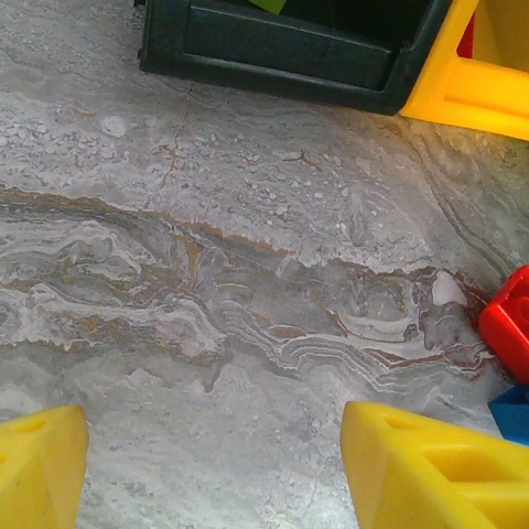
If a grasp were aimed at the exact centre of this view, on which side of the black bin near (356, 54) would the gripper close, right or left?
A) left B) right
A)
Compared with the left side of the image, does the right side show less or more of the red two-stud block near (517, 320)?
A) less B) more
B)
